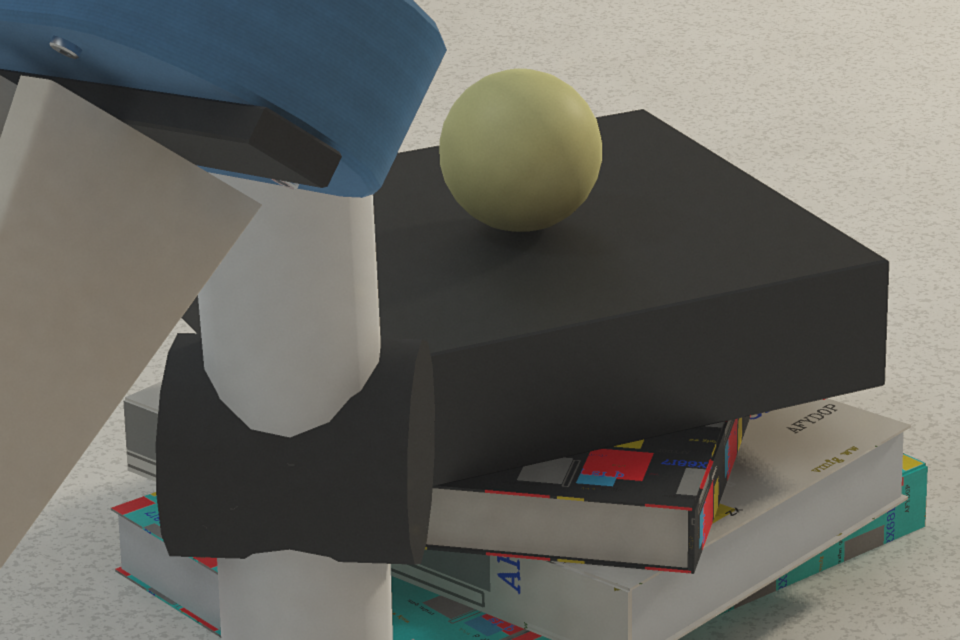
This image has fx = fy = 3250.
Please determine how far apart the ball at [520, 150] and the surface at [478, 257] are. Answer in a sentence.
distance from the ball at [520, 150] to the surface at [478, 257] is roughly 4.1 cm

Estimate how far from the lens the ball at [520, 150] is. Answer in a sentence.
The distance between the lens and the ball at [520, 150] is 110.3 cm.

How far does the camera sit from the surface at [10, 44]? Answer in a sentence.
The distance from the camera to the surface at [10, 44] is 51.7 cm.

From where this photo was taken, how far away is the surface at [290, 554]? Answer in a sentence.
The surface at [290, 554] sits 93.6 cm from the camera.

